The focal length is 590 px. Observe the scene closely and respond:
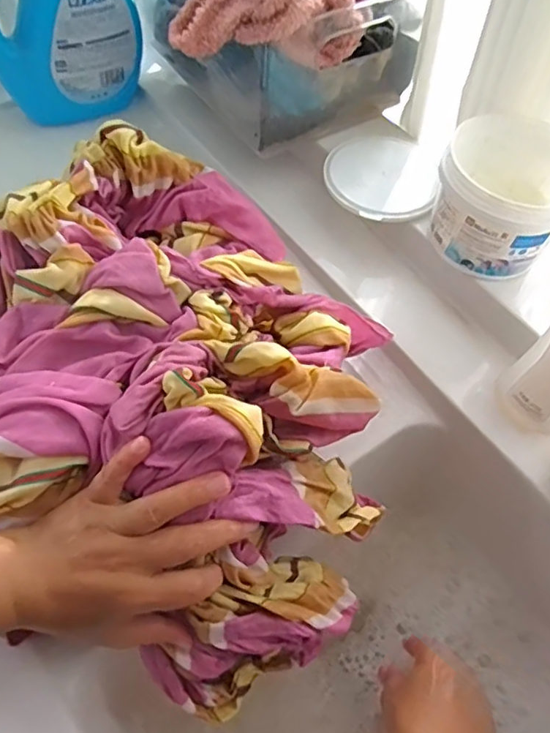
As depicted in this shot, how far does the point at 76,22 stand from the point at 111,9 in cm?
4.2

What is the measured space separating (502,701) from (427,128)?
0.58 metres

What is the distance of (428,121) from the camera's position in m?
0.64

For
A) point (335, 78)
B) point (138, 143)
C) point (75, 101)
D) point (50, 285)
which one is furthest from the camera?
point (75, 101)

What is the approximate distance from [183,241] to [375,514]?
28.0 cm

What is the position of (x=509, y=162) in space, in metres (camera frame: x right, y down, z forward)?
(0.227, -0.198, 0.565)

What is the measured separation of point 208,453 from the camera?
0.35m

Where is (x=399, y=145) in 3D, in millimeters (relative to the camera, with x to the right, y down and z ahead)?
(140, -249, 656)

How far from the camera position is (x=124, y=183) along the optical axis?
0.52 metres

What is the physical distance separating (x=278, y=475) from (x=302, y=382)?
0.07m

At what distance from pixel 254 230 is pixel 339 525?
0.27 m

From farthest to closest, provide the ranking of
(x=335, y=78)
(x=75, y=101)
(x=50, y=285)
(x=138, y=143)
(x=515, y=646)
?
(x=75, y=101)
(x=335, y=78)
(x=515, y=646)
(x=138, y=143)
(x=50, y=285)

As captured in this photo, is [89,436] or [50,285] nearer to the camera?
[89,436]

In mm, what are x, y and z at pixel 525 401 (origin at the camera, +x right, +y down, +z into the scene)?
(212, 30, 496)

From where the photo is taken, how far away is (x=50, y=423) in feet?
1.22

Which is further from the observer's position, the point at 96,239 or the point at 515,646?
the point at 515,646

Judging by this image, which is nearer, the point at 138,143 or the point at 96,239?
the point at 96,239

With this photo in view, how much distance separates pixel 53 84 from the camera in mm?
706

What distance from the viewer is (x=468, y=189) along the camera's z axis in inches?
19.37

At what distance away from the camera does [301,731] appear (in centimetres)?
51.1

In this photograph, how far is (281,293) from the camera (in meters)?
0.44

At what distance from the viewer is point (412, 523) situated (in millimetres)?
613

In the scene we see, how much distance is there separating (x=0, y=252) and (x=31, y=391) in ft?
0.47
